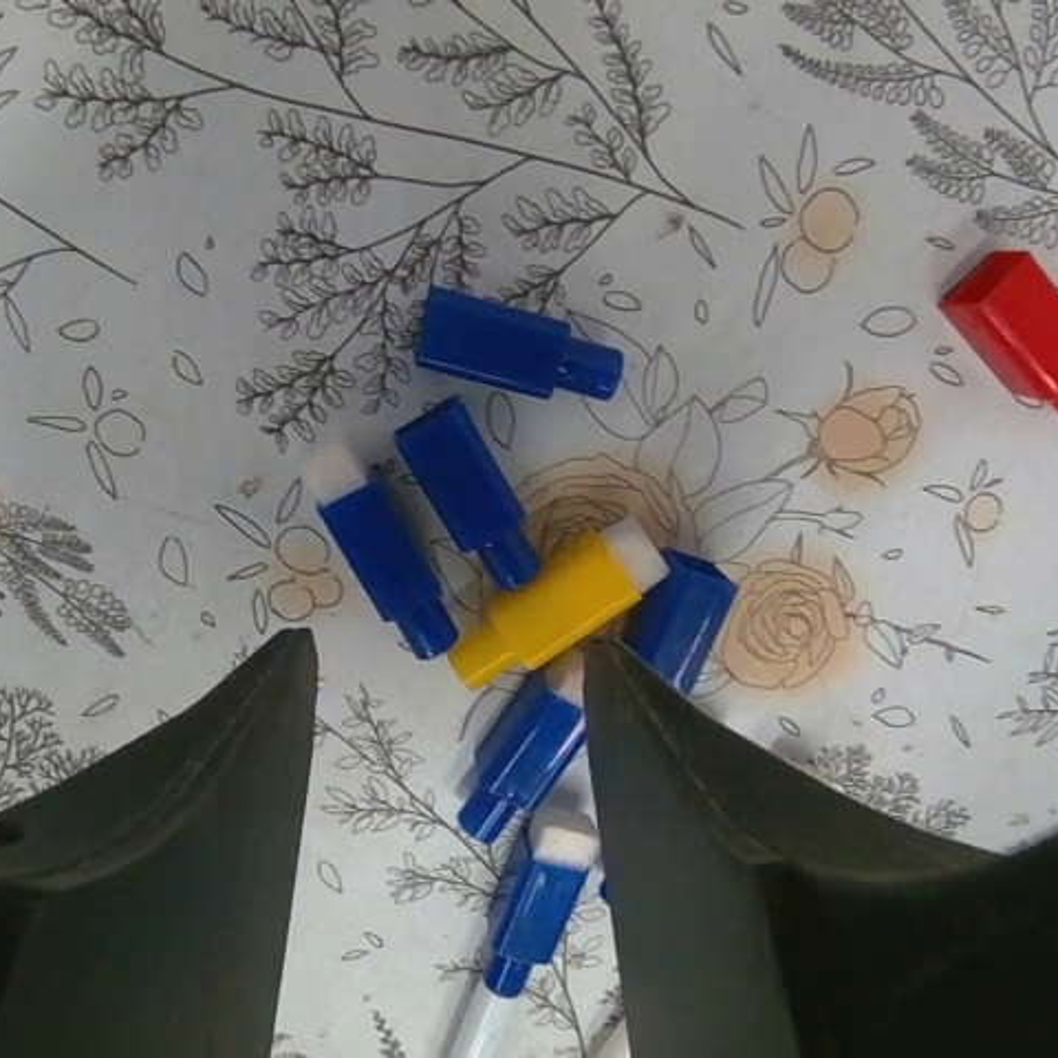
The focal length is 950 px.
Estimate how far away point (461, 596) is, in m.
0.17
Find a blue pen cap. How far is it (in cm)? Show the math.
Pixel: (441, 446)
Edge pixels: (423, 415), (524, 583)
Span in pixels = sqrt((524 - 423)**2 + (583 - 415)**2) = 196 px
True span ~ 3.4 cm
Depth = focal length * true span / span in pixels = 950 * 3.4 / 196 = 16.5 cm
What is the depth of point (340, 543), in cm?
15.8
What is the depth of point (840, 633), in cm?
18.4
